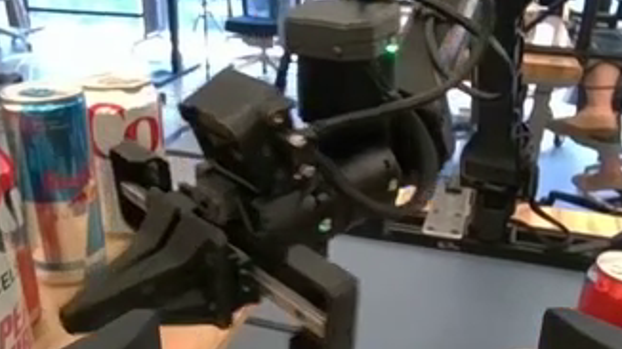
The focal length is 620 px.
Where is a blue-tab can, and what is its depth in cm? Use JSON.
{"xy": [44, 107], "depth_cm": 38.5}
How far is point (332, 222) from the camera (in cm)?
33.7
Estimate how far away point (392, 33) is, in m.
0.325
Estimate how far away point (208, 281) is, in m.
0.302
